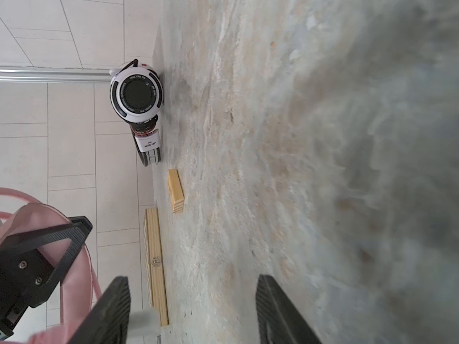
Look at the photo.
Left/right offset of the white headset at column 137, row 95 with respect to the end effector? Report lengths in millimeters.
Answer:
94 left
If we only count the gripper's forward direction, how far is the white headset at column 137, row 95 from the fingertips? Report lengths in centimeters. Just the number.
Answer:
40.5
